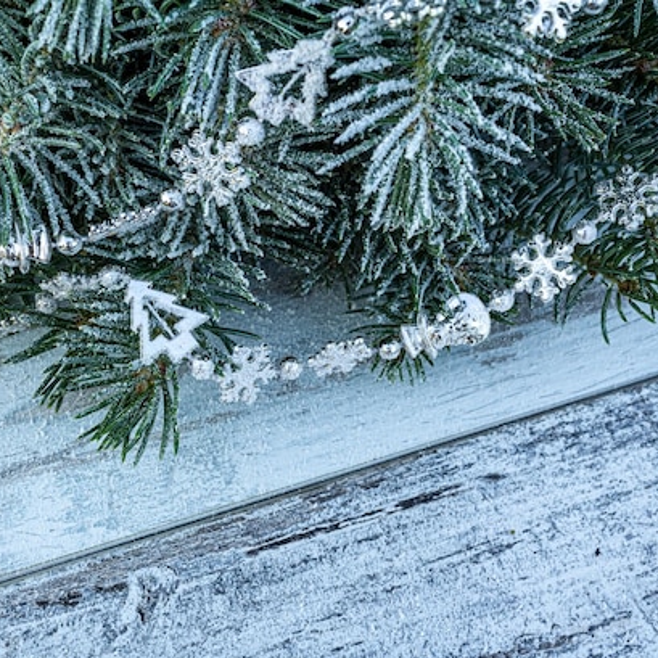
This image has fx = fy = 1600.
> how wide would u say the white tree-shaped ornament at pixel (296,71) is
1.0 inches
